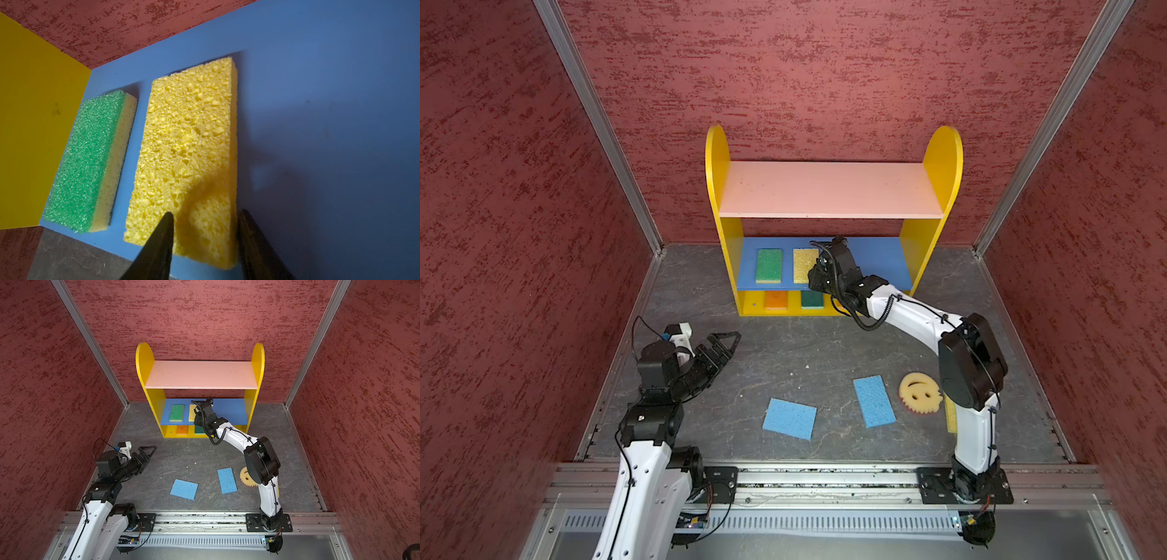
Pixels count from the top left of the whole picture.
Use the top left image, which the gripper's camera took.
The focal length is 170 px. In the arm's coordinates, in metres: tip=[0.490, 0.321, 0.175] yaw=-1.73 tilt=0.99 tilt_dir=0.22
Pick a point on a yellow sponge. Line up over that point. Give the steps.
Yellow sponge: at (190, 140)
Spot straight below the gripper: (201, 222)
Gap right in the picture ≈ -0.007 m
Gap up in the picture ≈ 0.045 m
Picture right, in the arm's axes = (cos(yaw), sin(yaw)) = (cos(-1.73), sin(-1.73)) = (-0.159, -0.987)
Picture up, in the arm's axes = (-sin(yaw), cos(yaw)) = (0.987, -0.159)
Move = gap right × picture right + gap up × picture up = -0.007 × (-0.159, -0.987) + 0.045 × (0.987, -0.159) = (0.046, 0.000) m
Target = tip + move = (0.490, 0.321) + (0.046, 0.000) = (0.536, 0.321) m
Distance to move = √(0.046² + 0.000²) = 0.046 m
Lined up to begin with (within 0.02 m)? 0.046 ≥ 0.02, so no
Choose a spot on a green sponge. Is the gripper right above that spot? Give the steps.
Green sponge: at (88, 161)
Spot straight below the gripper: (201, 222)
Gap right in the picture ≈ -0.112 m
Gap up in the picture ≈ 0.043 m
Picture right, in the arm's axes = (cos(yaw), sin(yaw)) = (cos(-1.73), sin(-1.73)) = (-0.159, -0.987)
Picture up, in the arm's axes = (-sin(yaw), cos(yaw)) = (0.987, -0.159)
Move = gap right × picture right + gap up × picture up = -0.112 × (-0.159, -0.987) + 0.043 × (0.987, -0.159) = (0.060, 0.104) m
Target = tip + move = (0.490, 0.321) + (0.060, 0.104) = (0.550, 0.425) m
Distance to move = √(0.060² + 0.104²) = 0.120 m
Lined up (within 0.02 m)? 0.120 ≥ 0.02, so no
